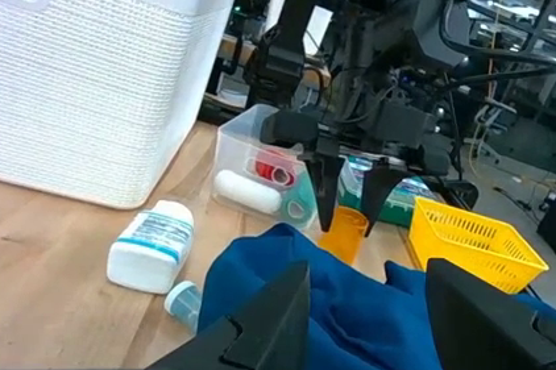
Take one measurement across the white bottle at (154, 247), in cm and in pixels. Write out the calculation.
True size ≈ 4.9 cm
Endpoints: (124, 232), (183, 261)
Apparent size = √((183 - 124)² + (261 - 232)²) = 66 px
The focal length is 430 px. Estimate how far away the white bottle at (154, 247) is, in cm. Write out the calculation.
Distance from the camera = focal length · true size / apparent size = 430 · 4.9 / 66 = 31.9 cm
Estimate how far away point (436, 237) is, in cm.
48.8
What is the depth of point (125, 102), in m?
0.358
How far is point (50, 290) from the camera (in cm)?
29.7
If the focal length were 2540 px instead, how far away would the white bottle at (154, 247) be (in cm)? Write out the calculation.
Distance from the camera = focal length · true size / apparent size = 2540 · 4.9 / 66 = 188.6 cm
